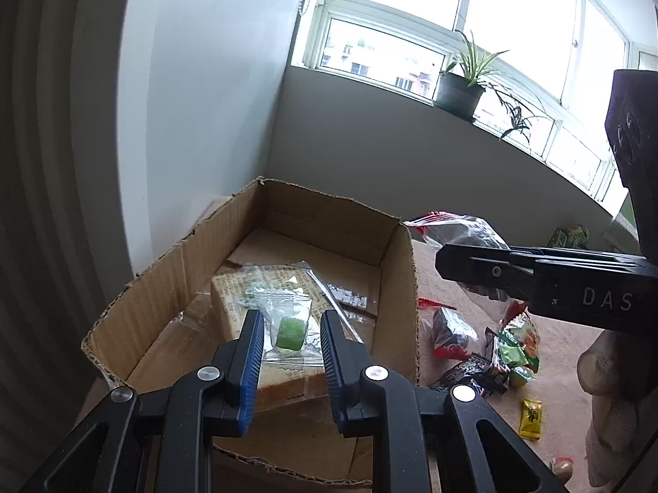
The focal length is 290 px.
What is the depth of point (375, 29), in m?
1.155
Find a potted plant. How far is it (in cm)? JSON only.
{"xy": [463, 86], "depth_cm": 62.0}
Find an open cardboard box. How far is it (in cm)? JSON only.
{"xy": [397, 308], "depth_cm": 22.0}
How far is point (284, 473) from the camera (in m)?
0.086
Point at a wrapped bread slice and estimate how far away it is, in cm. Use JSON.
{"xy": [251, 289], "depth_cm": 20.7}
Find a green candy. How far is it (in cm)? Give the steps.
Position in the image: (291, 333)
Edges: (288, 349), (295, 317)
Size in the image = sqrt((295 - 288)^2 + (349 - 317)^2) = 33 px
Physical size ≈ 1.4 cm
Depth = focal length * physical size / size in the image = 290 * 1.4 / 33 = 12.3 cm
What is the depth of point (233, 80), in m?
0.329
